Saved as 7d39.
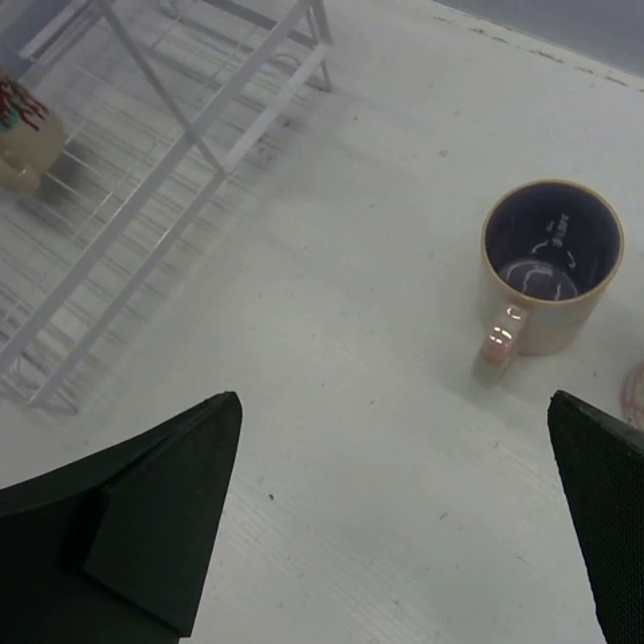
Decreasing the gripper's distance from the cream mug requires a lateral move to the right.
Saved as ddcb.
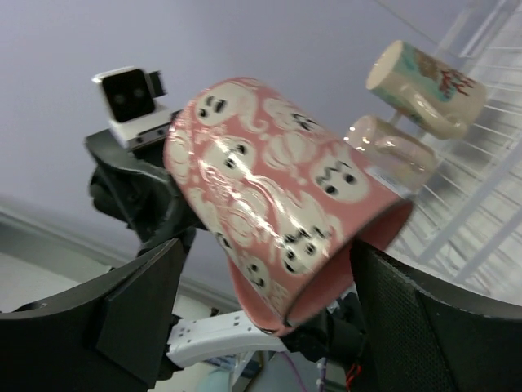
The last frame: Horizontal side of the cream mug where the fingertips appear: left
